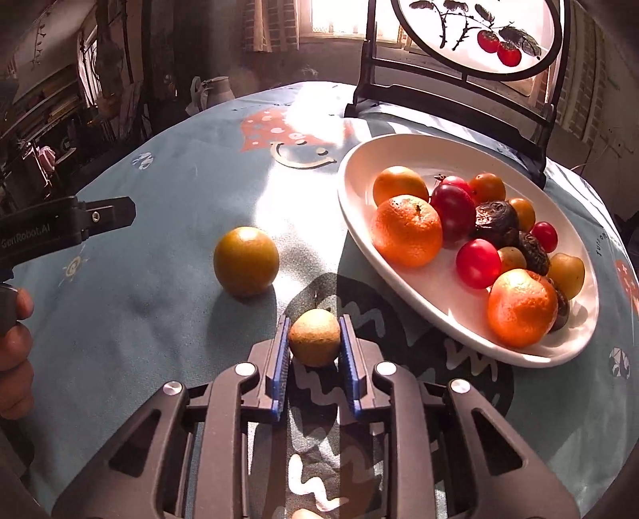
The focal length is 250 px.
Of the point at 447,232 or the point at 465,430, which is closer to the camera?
the point at 465,430

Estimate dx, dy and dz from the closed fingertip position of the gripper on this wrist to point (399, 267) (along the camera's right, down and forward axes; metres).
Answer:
(0.048, -0.033, 0.010)

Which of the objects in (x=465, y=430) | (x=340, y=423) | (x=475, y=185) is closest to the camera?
(x=465, y=430)

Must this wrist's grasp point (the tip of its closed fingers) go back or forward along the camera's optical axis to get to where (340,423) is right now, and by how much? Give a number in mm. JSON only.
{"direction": "back", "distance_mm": 32}

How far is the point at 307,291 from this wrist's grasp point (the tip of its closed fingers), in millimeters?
25

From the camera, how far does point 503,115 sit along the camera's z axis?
0.62 metres

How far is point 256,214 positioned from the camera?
0.19 metres

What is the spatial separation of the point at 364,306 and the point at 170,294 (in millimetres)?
123

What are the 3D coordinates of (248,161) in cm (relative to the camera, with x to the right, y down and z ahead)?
(-7.2, -10.5, 23.8)

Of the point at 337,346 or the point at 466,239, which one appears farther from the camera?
the point at 466,239

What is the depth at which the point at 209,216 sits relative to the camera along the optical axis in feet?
0.60

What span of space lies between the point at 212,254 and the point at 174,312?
49 mm

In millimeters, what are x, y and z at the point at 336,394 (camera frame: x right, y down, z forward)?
(10, 65, 107)

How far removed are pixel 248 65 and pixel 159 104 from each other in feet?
2.39

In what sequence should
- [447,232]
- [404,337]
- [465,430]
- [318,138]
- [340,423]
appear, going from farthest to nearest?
1. [318,138]
2. [447,232]
3. [404,337]
4. [340,423]
5. [465,430]

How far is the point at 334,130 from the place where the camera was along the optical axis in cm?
29.0

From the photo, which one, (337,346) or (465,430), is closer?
(465,430)

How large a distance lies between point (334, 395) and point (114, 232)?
234 mm

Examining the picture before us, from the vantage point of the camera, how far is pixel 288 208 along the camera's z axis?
191mm

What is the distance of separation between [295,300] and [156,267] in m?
0.11

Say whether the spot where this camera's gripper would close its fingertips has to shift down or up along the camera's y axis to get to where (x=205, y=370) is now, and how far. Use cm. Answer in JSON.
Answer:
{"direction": "down", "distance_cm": 2.2}

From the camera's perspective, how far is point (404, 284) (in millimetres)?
104

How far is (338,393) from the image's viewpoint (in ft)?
0.35

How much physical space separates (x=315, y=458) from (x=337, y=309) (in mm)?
81

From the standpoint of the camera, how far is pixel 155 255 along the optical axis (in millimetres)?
159

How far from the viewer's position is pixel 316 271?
15.1 centimetres

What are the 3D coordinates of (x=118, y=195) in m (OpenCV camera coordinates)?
(-0.232, -0.076, 0.210)
